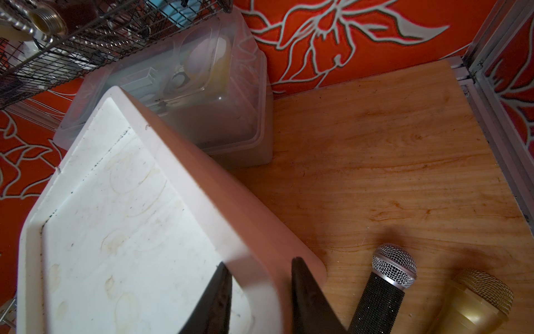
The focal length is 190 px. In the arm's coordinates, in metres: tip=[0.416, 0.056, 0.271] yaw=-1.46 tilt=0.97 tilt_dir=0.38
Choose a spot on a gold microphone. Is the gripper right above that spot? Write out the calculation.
Gold microphone: pixel (473, 303)
Where the gripper would land: (262, 270)
Error right in the image ≈ 0.171 m
Error up in the image ≈ -0.032 m
Image right, in the arm's axes = (cos(yaw), sin(yaw)) = (cos(-1.46), sin(-1.46)) = (0.111, -0.994)
Image up, in the arm's axes = (-sin(yaw), cos(yaw)) = (0.994, 0.111)
Move = error right * image right + error up * image up = 0.171 * (0.111, -0.994) + (-0.032) * (0.994, 0.111) = (-0.013, -0.174) m
New position = tip + move = (0.416, 0.056) + (-0.013, -0.174) = (0.403, -0.118) m
Length of the move = sqrt((-0.013)^2 + (-0.174)^2) = 0.174 m
Lined up (within 0.02 m)? 0.174 >= 0.02, so no
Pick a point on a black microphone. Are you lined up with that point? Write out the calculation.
Black microphone: pixel (381, 291)
Where the gripper would land: (262, 270)
Error right in the image ≈ 0.082 m
Error up in the image ≈ -0.027 m
Image right, in the arm's axes = (cos(yaw), sin(yaw)) = (cos(-1.46), sin(-1.46)) = (0.111, -0.994)
Image up, in the arm's axes = (-sin(yaw), cos(yaw)) = (0.994, 0.111)
Move = error right * image right + error up * image up = 0.082 * (0.111, -0.994) + (-0.027) * (0.994, 0.111) = (-0.018, -0.085) m
New position = tip + move = (0.416, 0.056) + (-0.018, -0.085) = (0.398, -0.029) m
Length of the move = sqrt((-0.018)^2 + (-0.085)^2) = 0.087 m
Lined up (within 0.02 m)? 0.087 >= 0.02, so no
